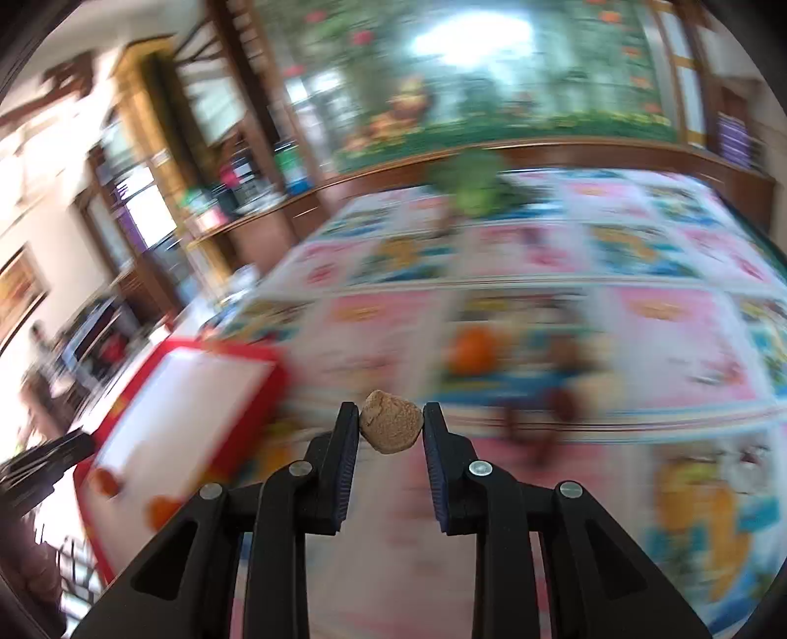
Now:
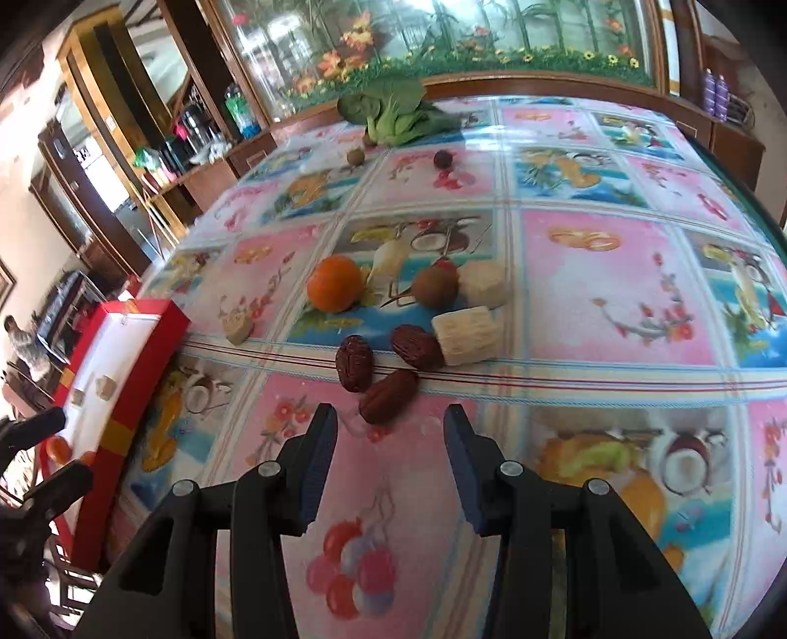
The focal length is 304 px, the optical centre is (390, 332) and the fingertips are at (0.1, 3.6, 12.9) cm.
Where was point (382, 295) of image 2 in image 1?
[510, 361]
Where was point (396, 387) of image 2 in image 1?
[555, 439]
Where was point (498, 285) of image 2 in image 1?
[607, 352]
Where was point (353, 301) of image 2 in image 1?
[488, 366]
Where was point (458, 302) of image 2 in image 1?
[579, 367]
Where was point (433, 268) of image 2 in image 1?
[552, 339]
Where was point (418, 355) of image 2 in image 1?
[563, 411]
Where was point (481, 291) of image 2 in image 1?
[597, 358]
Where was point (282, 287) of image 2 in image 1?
[400, 349]
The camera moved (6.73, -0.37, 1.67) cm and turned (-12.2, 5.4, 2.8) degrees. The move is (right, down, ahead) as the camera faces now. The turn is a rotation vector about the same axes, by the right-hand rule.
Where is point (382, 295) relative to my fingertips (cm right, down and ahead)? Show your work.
Same point in image 1: (510, 361)
Lens distortion: too large to triangulate
Estimated depth: about 17.9 cm
Right of the camera = (x - centre x) * depth / focal length = (382 - 390) * 17.9 / 304 = -0.5 cm
Down from the camera = (y - centre y) * depth / focal length = (295 - 332) * 17.9 / 304 = -2.2 cm
Offset = (right, down, depth) - fingertips = (-0.5, -2.2, 17.9) - (0.1, 3.6, 12.9) = (-0.6, -5.8, 5.0) cm
Would the fingertips close on that exact spot? no
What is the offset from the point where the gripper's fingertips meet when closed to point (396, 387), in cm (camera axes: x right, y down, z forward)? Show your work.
Same point in image 1: (555, 439)
Lens distortion: too large to triangulate
Estimated depth: about 12.7 cm
Right of the camera = (x - centre x) * depth / focal length = (396 - 390) * 12.7 / 304 = 0.3 cm
Down from the camera = (y - centre y) * depth / focal length = (387 - 332) * 12.7 / 304 = 2.3 cm
Offset = (right, down, depth) - fingertips = (0.3, 2.3, 12.7) - (0.1, 3.6, 12.9) = (0.2, -1.3, -0.2) cm
Would the fingertips close on that exact spot? maybe
